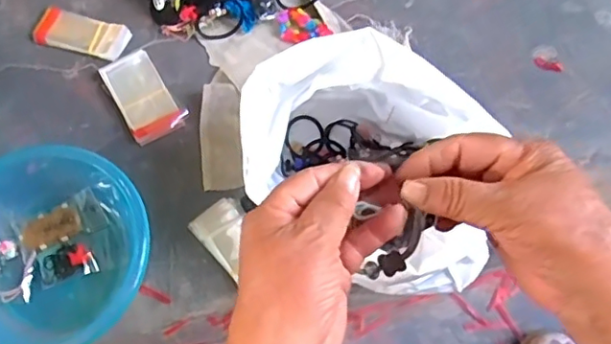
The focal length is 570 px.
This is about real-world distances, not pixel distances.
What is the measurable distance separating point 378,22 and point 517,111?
0.697 feet

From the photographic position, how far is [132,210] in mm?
589

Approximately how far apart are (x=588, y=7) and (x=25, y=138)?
2.503ft

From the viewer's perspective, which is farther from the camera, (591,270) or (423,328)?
(423,328)

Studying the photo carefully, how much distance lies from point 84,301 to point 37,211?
0.125 meters

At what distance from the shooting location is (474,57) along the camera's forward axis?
2.571 feet

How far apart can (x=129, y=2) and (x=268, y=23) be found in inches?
7.94

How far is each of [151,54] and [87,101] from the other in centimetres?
10.6

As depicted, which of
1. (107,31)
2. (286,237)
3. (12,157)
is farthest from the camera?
(107,31)

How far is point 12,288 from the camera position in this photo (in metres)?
0.607

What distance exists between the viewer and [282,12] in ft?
2.510

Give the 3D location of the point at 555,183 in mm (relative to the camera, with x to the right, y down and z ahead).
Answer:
(122, 5, 300)

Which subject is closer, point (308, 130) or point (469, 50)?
point (308, 130)

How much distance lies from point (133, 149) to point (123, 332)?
0.725 feet

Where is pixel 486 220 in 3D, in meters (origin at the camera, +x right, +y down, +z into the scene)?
(0.092, 0.025, 0.309)

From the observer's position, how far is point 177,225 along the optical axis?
0.651 metres

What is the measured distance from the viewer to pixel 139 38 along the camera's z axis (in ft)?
2.462

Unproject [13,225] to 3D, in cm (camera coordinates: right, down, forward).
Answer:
(-33.7, 6.2, 62.5)

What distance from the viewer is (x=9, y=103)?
695 millimetres

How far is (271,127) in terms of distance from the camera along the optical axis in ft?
1.985

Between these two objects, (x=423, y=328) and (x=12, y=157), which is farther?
(x=423, y=328)

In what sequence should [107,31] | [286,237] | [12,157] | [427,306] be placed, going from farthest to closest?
[427,306]
[107,31]
[12,157]
[286,237]

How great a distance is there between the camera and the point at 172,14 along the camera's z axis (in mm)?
763
